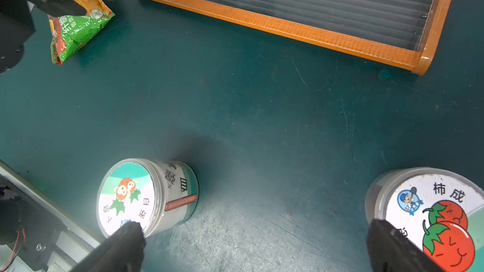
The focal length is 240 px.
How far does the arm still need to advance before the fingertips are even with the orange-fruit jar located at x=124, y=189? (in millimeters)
Approx. 133mm.
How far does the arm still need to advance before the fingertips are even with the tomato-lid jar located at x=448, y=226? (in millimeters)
Approx. 60mm.
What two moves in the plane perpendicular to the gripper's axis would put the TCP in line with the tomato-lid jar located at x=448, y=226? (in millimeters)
147mm to the right and 72mm down.
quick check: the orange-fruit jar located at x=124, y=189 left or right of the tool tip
Left.
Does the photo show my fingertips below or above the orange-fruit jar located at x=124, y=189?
Below.
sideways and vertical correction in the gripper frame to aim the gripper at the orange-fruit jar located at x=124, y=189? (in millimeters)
144mm to the left and 113mm down.
